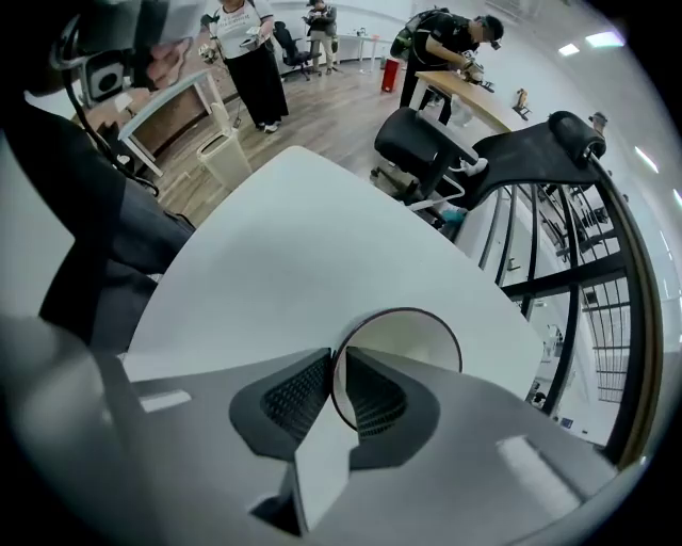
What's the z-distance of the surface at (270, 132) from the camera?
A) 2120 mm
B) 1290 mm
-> B) 1290 mm
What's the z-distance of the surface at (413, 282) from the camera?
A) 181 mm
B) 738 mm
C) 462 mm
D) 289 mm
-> A) 181 mm
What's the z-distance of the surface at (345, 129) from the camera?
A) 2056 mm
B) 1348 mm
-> B) 1348 mm
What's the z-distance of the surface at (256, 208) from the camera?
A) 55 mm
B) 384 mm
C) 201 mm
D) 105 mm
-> C) 201 mm
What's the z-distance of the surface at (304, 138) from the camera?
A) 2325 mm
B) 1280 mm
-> B) 1280 mm
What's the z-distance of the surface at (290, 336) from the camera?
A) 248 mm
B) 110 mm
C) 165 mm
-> C) 165 mm
